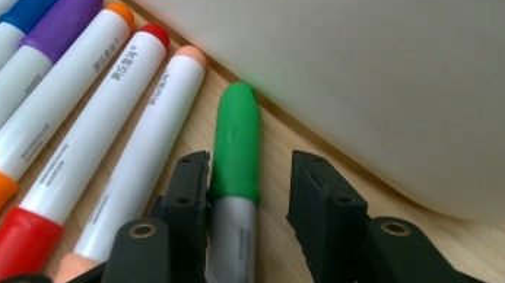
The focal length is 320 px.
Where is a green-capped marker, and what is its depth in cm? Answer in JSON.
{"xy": [235, 148], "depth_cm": 9.2}
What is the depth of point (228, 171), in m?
0.089
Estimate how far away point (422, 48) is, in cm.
6.8
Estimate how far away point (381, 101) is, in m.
0.086
